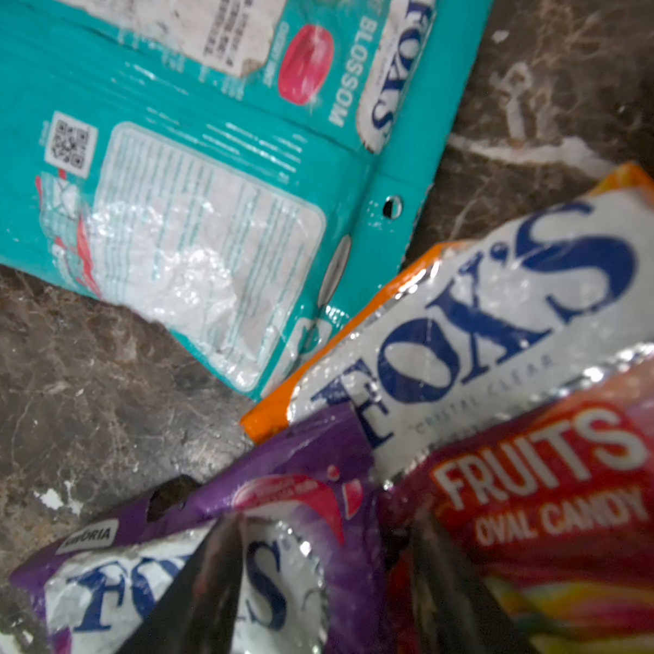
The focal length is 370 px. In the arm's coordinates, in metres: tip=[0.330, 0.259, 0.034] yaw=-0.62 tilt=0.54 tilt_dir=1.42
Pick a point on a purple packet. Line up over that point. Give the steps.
Purple packet: pixel (95, 580)
Where the gripper would land: (326, 533)
Error right in the picture ≈ -0.070 m
Error up in the picture ≈ -0.021 m
Picture right, in the arm's axes = (cos(yaw), sin(yaw)) = (cos(-0.62), sin(-0.62)) = (0.814, -0.581)
Picture up, in the arm's axes = (-sin(yaw), cos(yaw)) = (0.581, 0.814)
Move = error right × picture right + error up × picture up = -0.070 × (0.814, -0.581) + (-0.021) × (0.581, 0.814) = (-0.069, 0.024) m
Goal = tip + move = (0.330, 0.259) + (-0.069, 0.024) = (0.261, 0.283) m
Length of the move = √((-0.069)² + 0.024²) = 0.073 m
Lined up before the move (within 0.02 m)? 0.073 ≥ 0.02, so no
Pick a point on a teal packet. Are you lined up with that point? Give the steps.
Teal packet: pixel (190, 157)
Where the gripper would land: (326, 533)
Error right in the picture ≈ -0.033 m
Error up in the picture ≈ 0.089 m
Picture right, in the arm's axes = (cos(yaw), sin(yaw)) = (cos(-0.62), sin(-0.62)) = (0.814, -0.581)
Picture up, in the arm's axes = (-sin(yaw), cos(yaw)) = (0.581, 0.814)
Move = error right × picture right + error up × picture up = -0.033 × (0.814, -0.581) + 0.089 × (0.581, 0.814) = (0.025, 0.092) m
Goal = tip + move = (0.330, 0.259) + (0.025, 0.092) = (0.355, 0.351) m
Length of the move = √(0.025² + 0.092²) = 0.095 m
Lined up (within 0.02 m)? 0.095 ≥ 0.02, so no
